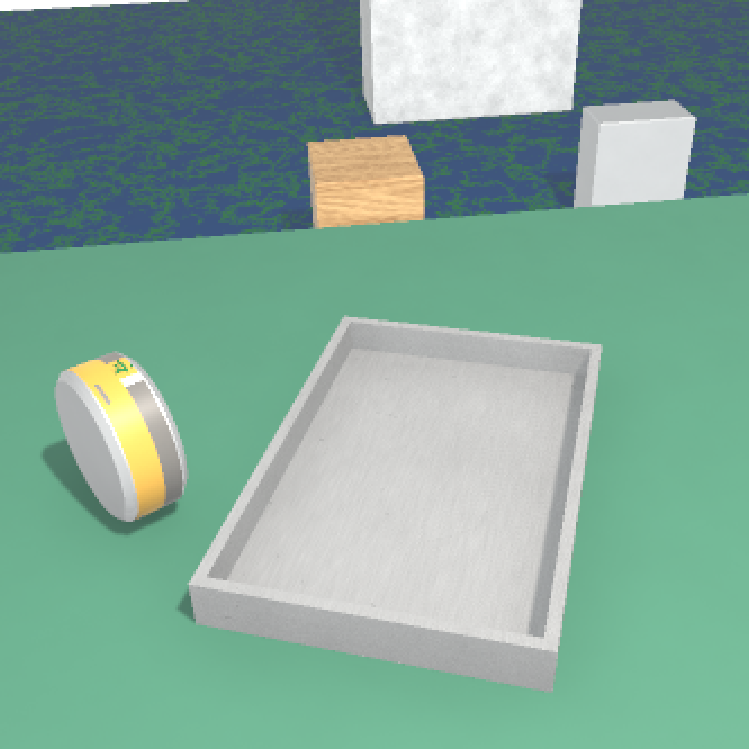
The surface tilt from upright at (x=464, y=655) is 0°.
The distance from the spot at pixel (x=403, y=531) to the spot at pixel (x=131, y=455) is 0.141 m.
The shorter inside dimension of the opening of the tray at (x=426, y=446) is 0.154 m.
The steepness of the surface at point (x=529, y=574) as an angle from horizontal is 0°.
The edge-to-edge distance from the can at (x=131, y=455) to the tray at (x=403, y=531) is 0.029 m.
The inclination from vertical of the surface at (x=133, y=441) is 30°.
